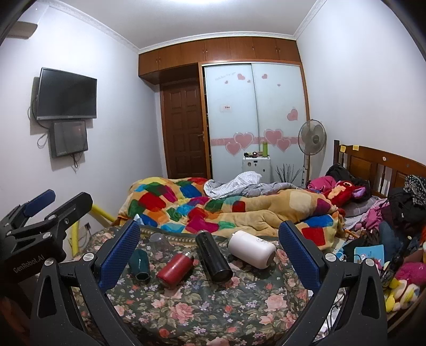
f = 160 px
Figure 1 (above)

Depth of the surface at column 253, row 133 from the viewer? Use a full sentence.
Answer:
The surface at column 253, row 133 appears at a camera distance of 2.2 meters.
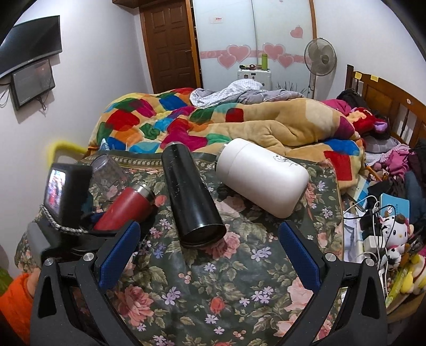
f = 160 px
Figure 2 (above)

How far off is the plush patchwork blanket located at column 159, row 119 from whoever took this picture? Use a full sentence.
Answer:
The range from the camera to the plush patchwork blanket located at column 159, row 119 is 0.8 meters.
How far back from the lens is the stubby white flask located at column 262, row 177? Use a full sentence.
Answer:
In this image, the depth of the stubby white flask located at column 262, row 177 is roughly 0.2 meters.
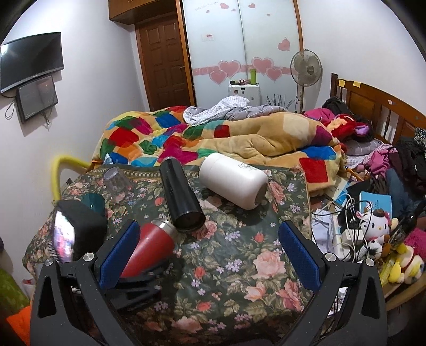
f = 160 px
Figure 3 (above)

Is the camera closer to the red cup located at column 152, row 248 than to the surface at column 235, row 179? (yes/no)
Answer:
yes
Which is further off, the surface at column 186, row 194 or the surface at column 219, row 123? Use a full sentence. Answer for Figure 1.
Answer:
Between the surface at column 186, row 194 and the surface at column 219, row 123, the one lying at greater depth is the surface at column 219, row 123.
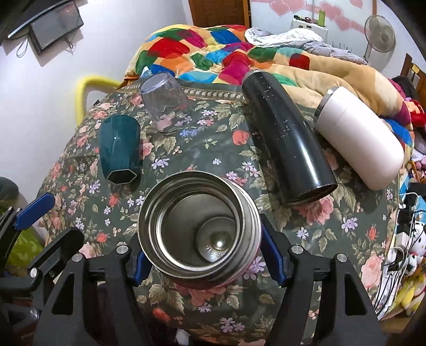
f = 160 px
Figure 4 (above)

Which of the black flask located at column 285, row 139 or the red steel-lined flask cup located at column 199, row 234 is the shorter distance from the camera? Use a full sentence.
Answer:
The nearer to the camera, of the black flask located at column 285, row 139 and the red steel-lined flask cup located at column 199, row 234, is the red steel-lined flask cup.
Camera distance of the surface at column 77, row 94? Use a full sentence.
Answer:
The surface at column 77, row 94 lies at roughly 0.8 meters from the camera.
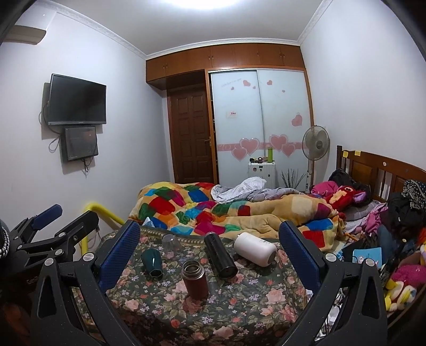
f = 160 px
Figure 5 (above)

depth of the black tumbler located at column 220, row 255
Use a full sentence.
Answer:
The black tumbler located at column 220, row 255 sits 0.5 meters from the camera.
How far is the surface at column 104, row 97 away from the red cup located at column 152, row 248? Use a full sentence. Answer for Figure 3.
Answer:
The vector from the surface at column 104, row 97 to the red cup located at column 152, row 248 has a length of 2.1 meters.
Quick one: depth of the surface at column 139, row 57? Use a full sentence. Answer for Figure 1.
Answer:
The estimated depth of the surface at column 139, row 57 from the camera is 2.0 meters.
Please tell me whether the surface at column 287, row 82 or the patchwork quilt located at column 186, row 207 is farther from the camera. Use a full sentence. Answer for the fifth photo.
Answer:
Checking the surface at column 287, row 82 against the patchwork quilt located at column 186, row 207, the farther from the camera turns out to be the surface at column 287, row 82.
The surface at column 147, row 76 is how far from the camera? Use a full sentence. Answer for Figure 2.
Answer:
The surface at column 147, row 76 has a depth from the camera of 2.3 meters.
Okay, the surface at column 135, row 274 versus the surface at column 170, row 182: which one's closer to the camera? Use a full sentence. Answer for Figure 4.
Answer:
For the surface at column 135, row 274 versus the surface at column 170, row 182, closer to the camera is the surface at column 135, row 274.
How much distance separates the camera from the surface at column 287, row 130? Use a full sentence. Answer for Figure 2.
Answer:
The depth of the surface at column 287, row 130 is 0.5 meters.
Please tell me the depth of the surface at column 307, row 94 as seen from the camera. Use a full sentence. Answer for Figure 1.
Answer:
The camera sees the surface at column 307, row 94 at a depth of 1.8 meters.
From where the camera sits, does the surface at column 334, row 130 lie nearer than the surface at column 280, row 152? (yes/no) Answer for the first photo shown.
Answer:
yes
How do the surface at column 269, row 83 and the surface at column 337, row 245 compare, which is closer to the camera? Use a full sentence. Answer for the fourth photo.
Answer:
Depth-wise, of the surface at column 269, row 83 and the surface at column 337, row 245, the nearer is the surface at column 337, row 245.
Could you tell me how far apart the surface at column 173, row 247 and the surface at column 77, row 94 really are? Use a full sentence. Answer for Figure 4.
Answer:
A string stretched from the surface at column 173, row 247 to the surface at column 77, row 94 would measure 1.3 meters.
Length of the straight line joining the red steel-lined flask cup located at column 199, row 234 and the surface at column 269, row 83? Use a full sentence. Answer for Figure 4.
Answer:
The 3D distance between the red steel-lined flask cup located at column 199, row 234 and the surface at column 269, row 83 comes to 0.2 meters.
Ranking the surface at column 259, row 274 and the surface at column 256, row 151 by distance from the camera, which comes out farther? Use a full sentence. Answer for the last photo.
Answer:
Checking the surface at column 259, row 274 against the surface at column 256, row 151, the farther from the camera turns out to be the surface at column 256, row 151.
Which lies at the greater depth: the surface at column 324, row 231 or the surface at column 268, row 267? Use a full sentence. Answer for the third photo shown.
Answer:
Looking at the surface at column 324, row 231 and the surface at column 268, row 267, the one further back is the surface at column 324, row 231.
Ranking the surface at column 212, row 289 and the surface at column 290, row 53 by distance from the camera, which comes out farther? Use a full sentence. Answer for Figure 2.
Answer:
Looking at the surface at column 212, row 289 and the surface at column 290, row 53, the one further back is the surface at column 290, row 53.
